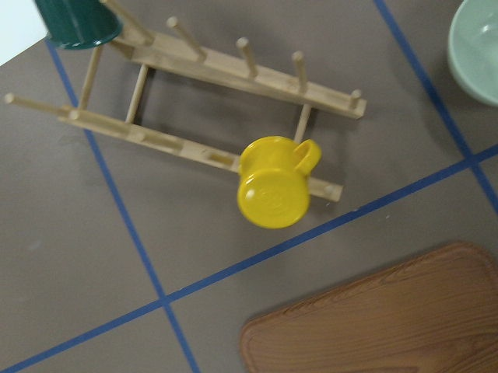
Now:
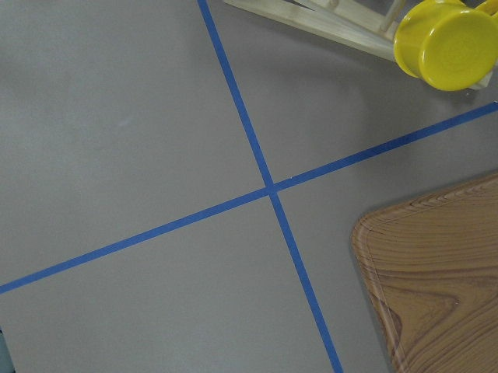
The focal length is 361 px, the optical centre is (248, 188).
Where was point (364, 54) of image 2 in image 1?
[232, 172]
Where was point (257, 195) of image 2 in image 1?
[152, 307]
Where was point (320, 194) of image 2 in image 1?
[207, 304]
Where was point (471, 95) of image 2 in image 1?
[331, 205]
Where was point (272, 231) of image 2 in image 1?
[169, 341]
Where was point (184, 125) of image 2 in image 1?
[84, 246]
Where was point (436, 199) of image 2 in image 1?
[305, 307]
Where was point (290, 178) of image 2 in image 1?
[179, 290]
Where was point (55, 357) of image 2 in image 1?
out of view
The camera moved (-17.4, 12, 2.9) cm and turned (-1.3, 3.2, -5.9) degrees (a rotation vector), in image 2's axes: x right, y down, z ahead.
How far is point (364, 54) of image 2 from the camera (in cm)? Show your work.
In image 1: (232, 172)
Lens distortion: small
Without the rotation = (232, 172) rotated by (1.3, -3.2, 5.9) degrees = (214, 161)
Parallax in x = 214 − 364 = -150 px
Pixels from centre = 214 − 248 = -34 px
Depth = (focal length × move right − pixels from centre × move ahead) ÷ parallax = (361 × (-17.4) − (-34) × 2.9) ÷ (-150) = (-6281.4 − (-98.6)) ÷ (-150) = -6182.8 ÷ (-150) = 41.2 cm
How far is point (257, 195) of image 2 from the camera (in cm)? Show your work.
In image 1: (152, 307)
Lens distortion: small
Without the rotation = (152, 307) rotated by (1.3, -3.2, 5.9) degrees = (119, 288)
Parallax in x = 119 − 257 = -138 px
Pixels from centre = 119 − 248 = -129 px
Depth = (focal length × move right − pixels from centre × move ahead) ÷ parallax = (361 × (-17.4) − (-129) × 2.9) ÷ (-138) = (-6281.4 − (-374.1)) ÷ (-138) = -5907.3 ÷ (-138) = 42.8 cm
